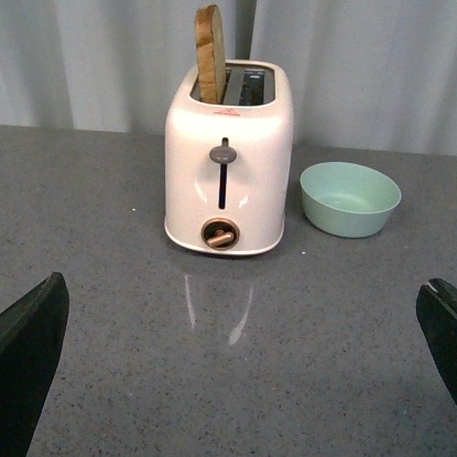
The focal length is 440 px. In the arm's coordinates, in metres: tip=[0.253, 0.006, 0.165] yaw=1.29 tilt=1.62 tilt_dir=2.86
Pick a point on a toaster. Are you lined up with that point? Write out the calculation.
Toaster: at (228, 149)
Where the gripper would land if lowered vertically: below the picture
Gap right in the picture ≈ 0.021 m
Gap up in the picture ≈ 0.286 m
Picture right, in the arm's axes = (cos(yaw), sin(yaw)) = (cos(1.29), sin(1.29)) = (0.277, 0.961)
Picture up, in the arm's axes = (-sin(yaw), cos(yaw)) = (-0.961, 0.277)
Move = gap right * picture right + gap up * picture up = 0.021 * (0.277, 0.961) + 0.286 * (-0.961, 0.277) = (-0.269, 0.099) m
Goal = tip + move = (0.253, 0.006) + (-0.269, 0.099) = (-0.016, 0.105) m
Length of the move = sqrt((-0.269)^2 + 0.099^2) = 0.287 m
Lined up (within 0.02 m)? 0.287 >= 0.02, so no
